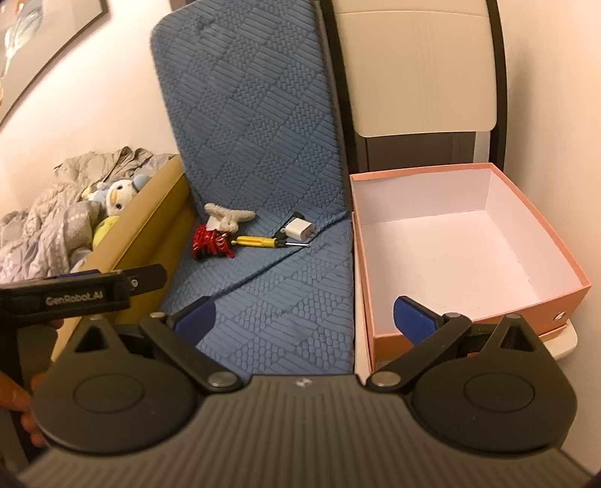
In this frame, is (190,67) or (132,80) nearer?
(190,67)

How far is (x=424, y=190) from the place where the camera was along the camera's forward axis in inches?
19.31

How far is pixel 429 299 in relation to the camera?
0.39 m

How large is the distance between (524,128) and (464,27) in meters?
0.29

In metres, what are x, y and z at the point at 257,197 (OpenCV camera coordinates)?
(-0.106, -0.089, 0.596)

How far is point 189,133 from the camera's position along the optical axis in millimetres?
513

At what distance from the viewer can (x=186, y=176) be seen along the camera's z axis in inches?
22.44

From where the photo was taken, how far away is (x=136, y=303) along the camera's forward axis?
41.1cm

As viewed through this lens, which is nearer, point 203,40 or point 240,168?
point 203,40

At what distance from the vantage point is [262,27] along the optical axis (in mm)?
390

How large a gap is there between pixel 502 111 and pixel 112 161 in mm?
1284

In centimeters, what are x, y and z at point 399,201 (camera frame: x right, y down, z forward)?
(17.6, -7.0, 50.7)

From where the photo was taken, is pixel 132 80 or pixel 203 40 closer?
pixel 203 40

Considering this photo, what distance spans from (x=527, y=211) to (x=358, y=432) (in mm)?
449

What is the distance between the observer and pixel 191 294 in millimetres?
490

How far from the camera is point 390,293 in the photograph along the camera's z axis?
41.3cm

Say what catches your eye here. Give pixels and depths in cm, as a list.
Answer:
- open pink box [470, 248]: 44.9 cm

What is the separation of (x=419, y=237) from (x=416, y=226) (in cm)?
3.0
